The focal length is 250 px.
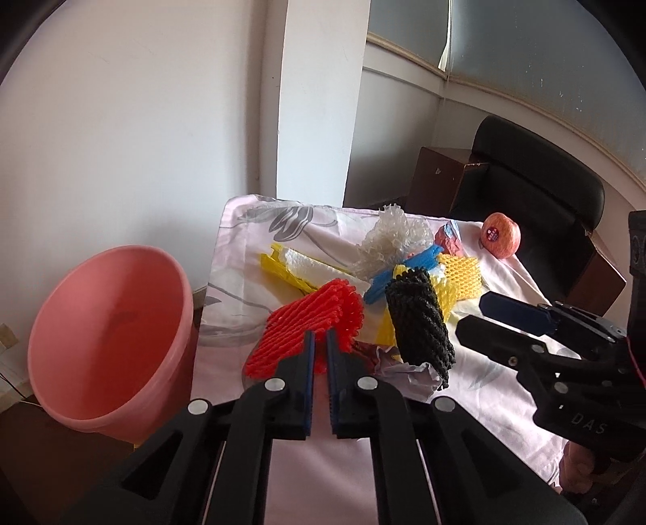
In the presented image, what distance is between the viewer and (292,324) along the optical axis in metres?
0.167

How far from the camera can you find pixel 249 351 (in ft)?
0.666

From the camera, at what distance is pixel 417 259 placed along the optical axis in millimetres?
214

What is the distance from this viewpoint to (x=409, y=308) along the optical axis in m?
0.148

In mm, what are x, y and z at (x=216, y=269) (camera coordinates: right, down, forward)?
(-121, -6, 269)

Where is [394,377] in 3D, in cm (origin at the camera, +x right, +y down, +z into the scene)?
(5.1, 7.2, 15.9)

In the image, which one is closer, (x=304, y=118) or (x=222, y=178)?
(x=304, y=118)

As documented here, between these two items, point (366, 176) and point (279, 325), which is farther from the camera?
point (366, 176)

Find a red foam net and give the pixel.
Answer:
(310,323)

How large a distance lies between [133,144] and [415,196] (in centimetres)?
91.7

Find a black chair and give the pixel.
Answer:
(537, 177)

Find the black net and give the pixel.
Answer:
(419, 318)

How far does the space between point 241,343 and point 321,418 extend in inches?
3.74

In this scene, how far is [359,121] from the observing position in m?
0.959

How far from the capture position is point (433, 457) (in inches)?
2.10

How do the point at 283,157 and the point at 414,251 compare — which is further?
the point at 283,157

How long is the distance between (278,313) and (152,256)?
0.178 meters

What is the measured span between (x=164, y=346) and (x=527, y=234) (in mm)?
1341

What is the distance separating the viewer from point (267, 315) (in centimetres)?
23.2

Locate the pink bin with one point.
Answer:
[110, 330]

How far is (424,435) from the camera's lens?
0.063 meters
